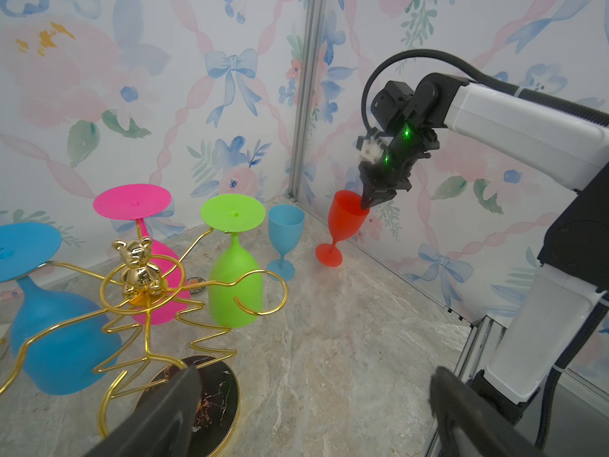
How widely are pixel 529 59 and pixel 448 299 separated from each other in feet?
1.783

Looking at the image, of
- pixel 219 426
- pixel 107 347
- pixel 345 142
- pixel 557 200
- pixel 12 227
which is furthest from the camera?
pixel 345 142

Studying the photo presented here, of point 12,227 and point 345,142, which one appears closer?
point 12,227

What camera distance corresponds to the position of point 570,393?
0.522 meters

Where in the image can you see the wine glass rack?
(130, 269)

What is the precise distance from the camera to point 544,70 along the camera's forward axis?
436mm

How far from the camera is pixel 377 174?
18.79 inches

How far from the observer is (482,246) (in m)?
0.602

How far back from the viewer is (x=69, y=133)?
494mm

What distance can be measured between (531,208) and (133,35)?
84.0 cm

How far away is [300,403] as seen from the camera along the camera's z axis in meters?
0.444

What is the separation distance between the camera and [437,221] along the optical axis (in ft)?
2.170

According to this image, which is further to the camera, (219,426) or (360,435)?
(360,435)

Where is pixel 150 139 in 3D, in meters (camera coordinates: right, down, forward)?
(-0.343, -0.186, 0.593)

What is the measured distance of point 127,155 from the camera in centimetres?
57.5

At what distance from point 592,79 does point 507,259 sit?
343 millimetres

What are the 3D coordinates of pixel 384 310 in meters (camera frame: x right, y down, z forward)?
(0.199, 0.189, 0.621)

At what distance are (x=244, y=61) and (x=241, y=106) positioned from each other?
9.8cm
